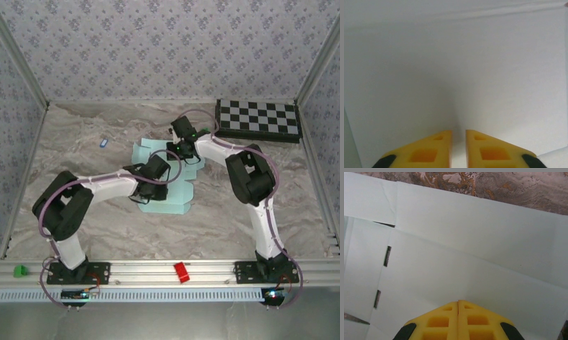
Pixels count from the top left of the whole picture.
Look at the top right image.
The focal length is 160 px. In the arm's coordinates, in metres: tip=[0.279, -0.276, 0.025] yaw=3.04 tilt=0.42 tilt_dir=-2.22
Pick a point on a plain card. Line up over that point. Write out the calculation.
Plain card: pixel (445, 62)
Where the gripper would land: (454, 132)
Error right in the picture ≈ -0.006 m
Error up in the picture ≈ 0.045 m
Picture right, in the arm's axes = (cos(yaw), sin(yaw)) = (cos(3.04), sin(3.04)) = (-0.995, 0.101)
Picture up, in the arm's axes = (-sin(yaw), cos(yaw)) = (-0.101, -0.995)
Move = error right × picture right + error up × picture up = -0.006 × (-0.995, 0.101) + 0.045 × (-0.101, -0.995) = (0.001, -0.045) m
Target = tip + move = (0.279, -0.276) + (0.001, -0.045) = (0.280, -0.321) m
Distance to move = √(0.001² + (-0.045)²) = 0.045 m
Lined up to begin with (within 0.02 m)? 0.045 ≥ 0.02, so no
